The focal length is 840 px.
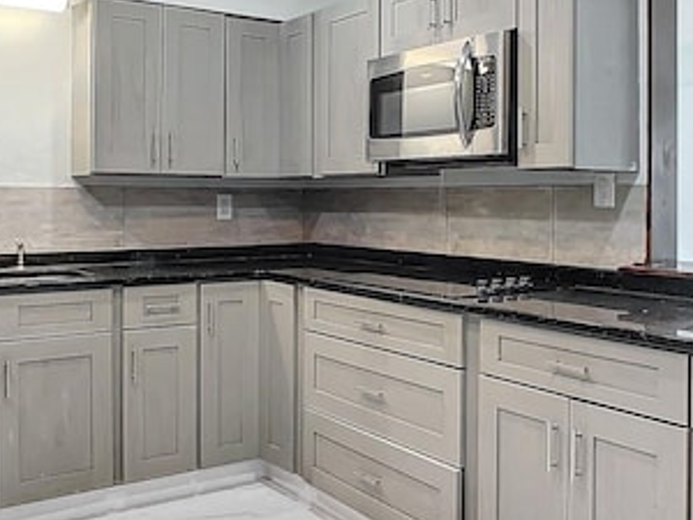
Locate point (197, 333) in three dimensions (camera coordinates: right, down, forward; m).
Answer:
(-0.63, 0.31, 3.64)

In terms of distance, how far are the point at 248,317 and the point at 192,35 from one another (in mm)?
1320

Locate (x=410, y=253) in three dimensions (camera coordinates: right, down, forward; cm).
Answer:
(30, -4, 395)

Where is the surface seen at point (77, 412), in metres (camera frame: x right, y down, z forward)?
(-1.05, 0.59, 3.38)

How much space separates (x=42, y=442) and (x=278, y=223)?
5.72 feet

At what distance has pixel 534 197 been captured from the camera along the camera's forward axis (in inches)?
129

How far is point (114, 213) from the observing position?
13.2ft

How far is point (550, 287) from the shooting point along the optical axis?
3.05m

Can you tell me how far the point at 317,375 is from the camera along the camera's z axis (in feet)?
11.3

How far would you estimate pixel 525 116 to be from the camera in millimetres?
2780

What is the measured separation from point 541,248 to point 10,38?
2.49m

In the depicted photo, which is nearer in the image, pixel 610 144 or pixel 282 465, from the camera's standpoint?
pixel 610 144

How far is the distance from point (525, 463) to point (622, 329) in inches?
21.4

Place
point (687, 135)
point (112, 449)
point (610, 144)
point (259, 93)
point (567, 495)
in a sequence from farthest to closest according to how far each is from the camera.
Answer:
point (687, 135), point (259, 93), point (112, 449), point (610, 144), point (567, 495)

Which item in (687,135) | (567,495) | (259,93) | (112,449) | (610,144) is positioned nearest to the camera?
(567,495)

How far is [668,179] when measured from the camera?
111 inches

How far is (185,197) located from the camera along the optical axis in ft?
13.9

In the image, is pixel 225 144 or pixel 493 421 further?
pixel 225 144

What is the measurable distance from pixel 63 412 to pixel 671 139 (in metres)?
2.47

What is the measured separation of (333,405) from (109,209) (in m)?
1.49

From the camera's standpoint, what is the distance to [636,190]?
285cm

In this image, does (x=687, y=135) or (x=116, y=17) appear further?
(x=687, y=135)

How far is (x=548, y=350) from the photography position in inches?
92.7
